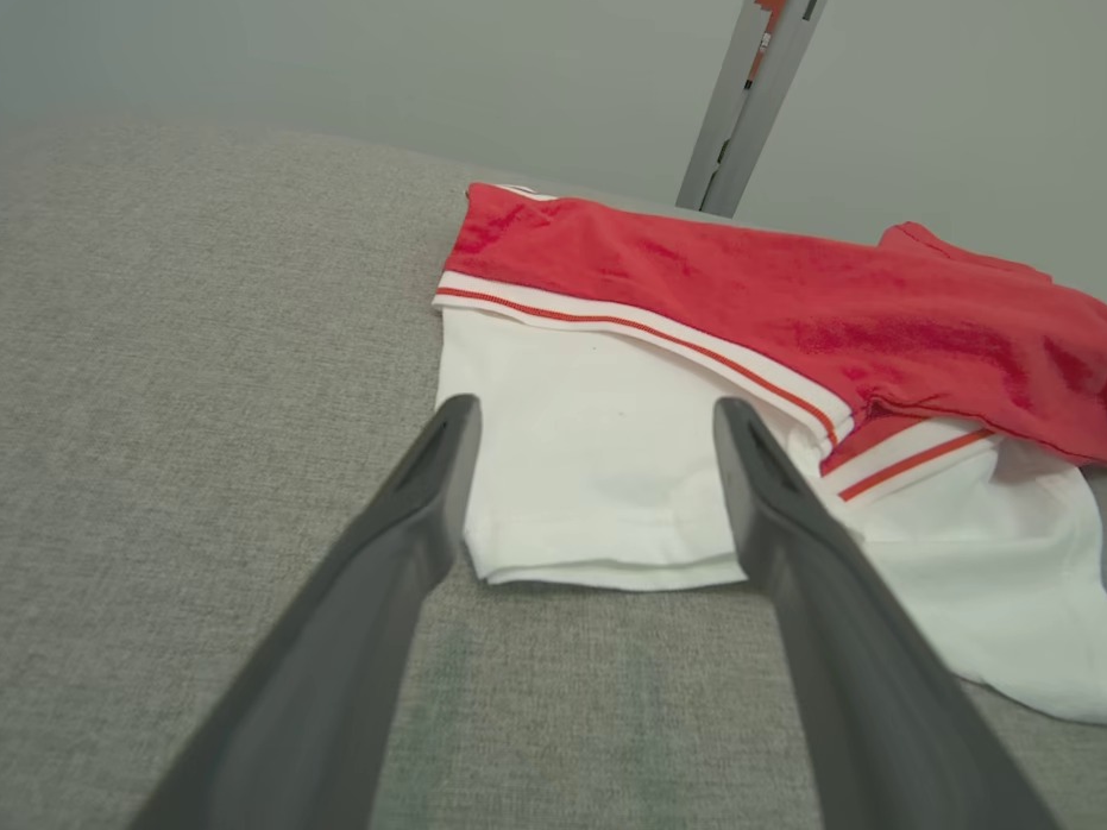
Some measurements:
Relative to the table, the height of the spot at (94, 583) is 0.0 cm.
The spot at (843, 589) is 9.5 cm above the table.
